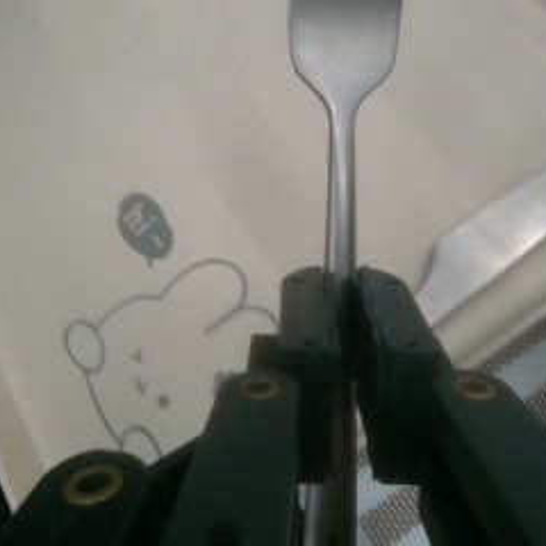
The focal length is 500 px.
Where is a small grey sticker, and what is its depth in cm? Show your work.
Position in the image: (144, 224)
Edge pixels: (128, 242), (161, 211)
Size in the image = √((161 − 128)² + (242 − 211)²) = 45 px
Real size ≈ 1.8 cm
Depth = focal length × real size / size in the image = 500 × 1.8 / 45 = 20.0 cm
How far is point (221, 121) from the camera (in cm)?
20.2
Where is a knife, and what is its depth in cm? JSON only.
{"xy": [485, 244], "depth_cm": 17.0}
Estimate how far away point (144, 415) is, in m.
0.17
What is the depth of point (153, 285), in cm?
18.8
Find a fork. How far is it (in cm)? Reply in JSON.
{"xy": [344, 30], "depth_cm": 9.9}
